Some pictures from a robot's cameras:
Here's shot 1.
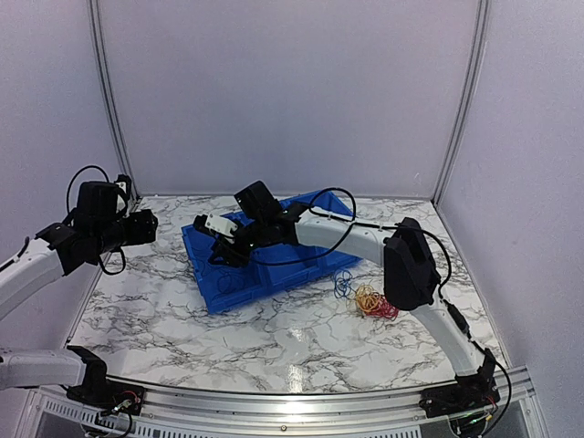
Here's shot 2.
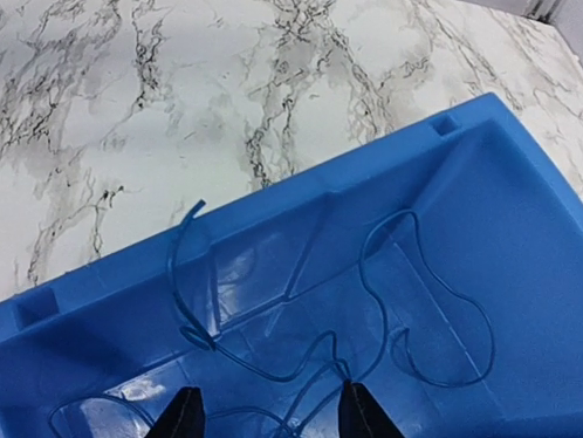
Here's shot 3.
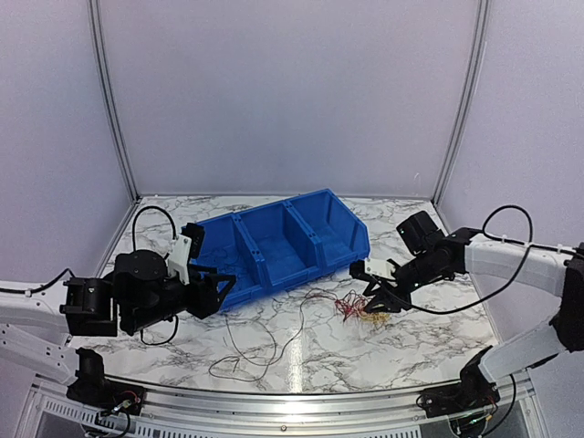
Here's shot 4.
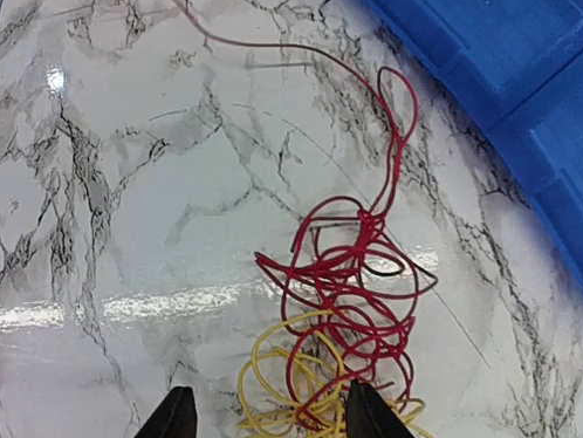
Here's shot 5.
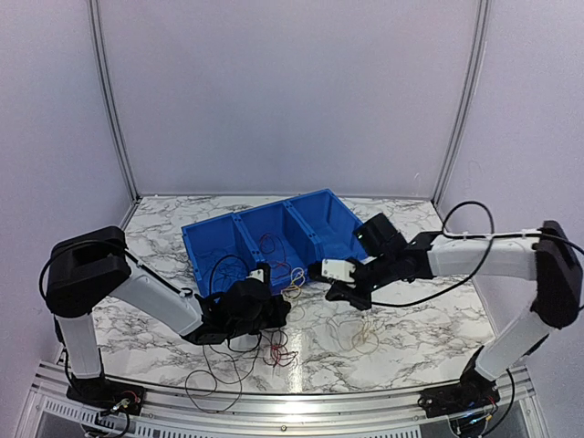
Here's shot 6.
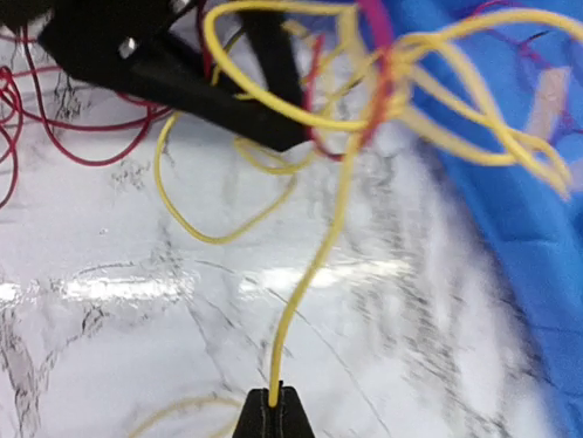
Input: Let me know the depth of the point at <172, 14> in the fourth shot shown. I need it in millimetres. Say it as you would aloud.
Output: Two hundred thirty-four millimetres.
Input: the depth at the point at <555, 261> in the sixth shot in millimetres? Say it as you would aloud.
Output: One hundred twenty-two millimetres.
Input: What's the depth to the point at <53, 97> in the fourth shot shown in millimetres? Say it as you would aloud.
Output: Two hundred fourteen millimetres.
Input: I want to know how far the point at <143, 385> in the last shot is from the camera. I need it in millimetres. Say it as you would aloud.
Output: One hundred forty-three millimetres.
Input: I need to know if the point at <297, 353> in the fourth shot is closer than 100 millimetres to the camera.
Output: No.
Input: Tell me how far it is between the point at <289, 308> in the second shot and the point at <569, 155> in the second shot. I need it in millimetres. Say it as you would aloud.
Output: Two hundred eighty-nine millimetres.
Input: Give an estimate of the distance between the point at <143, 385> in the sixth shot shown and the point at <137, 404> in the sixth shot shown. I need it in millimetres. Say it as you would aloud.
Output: Nine millimetres.
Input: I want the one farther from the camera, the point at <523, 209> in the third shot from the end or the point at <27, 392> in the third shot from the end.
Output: The point at <523, 209> in the third shot from the end.
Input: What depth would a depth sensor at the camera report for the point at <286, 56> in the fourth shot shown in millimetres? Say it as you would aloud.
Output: Two hundred thirty-three millimetres.
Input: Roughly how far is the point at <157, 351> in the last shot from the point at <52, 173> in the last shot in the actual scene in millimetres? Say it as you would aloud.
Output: Eighty-five millimetres.
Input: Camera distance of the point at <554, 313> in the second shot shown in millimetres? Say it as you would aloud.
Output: One hundred forty-two millimetres.
